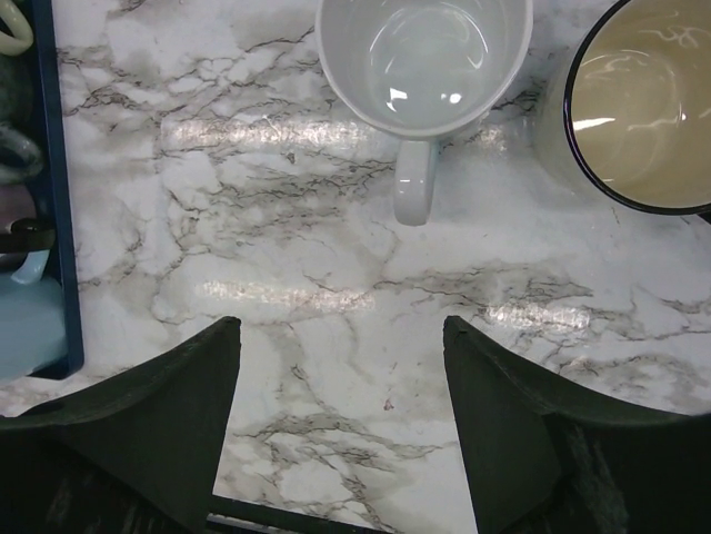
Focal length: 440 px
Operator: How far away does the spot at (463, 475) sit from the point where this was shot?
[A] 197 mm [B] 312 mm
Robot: [B] 312 mm
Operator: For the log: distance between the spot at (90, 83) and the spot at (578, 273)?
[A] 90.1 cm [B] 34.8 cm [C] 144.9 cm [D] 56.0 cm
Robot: [B] 34.8 cm
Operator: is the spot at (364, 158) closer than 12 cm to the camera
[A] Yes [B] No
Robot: [B] No
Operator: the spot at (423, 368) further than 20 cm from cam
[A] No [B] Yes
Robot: [B] Yes
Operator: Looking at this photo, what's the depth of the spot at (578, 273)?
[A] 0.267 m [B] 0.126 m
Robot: [A] 0.267 m
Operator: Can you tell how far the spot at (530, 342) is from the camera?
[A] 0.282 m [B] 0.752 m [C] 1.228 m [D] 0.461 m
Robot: [A] 0.282 m
